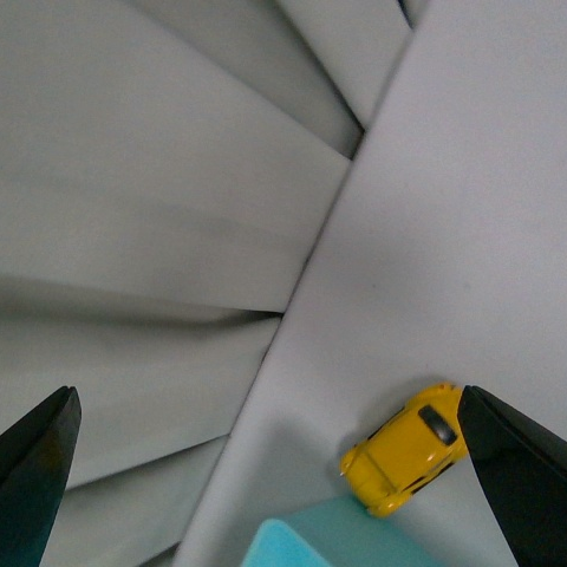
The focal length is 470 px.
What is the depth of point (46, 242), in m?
0.186
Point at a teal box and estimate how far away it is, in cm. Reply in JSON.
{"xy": [314, 538], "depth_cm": 27.5}
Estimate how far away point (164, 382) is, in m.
0.310
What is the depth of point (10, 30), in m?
0.140
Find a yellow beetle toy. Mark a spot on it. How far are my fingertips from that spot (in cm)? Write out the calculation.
Where the fingertips would meet: pixel (260, 389), depth ≈ 10.2 cm
Yellow beetle toy: pixel (405, 447), depth ≈ 29.8 cm
Ahead = object depth − fingertip depth = 29.8 − 10.2 = 19.6 cm
Right of the fingertips ≈ 11.0 cm
Down from the fingertips ≈ 7.8 cm
Distance = √(ahead² + right² + down²) = √(19.6² + 11.0² + 7.8²) = 23.8 cm
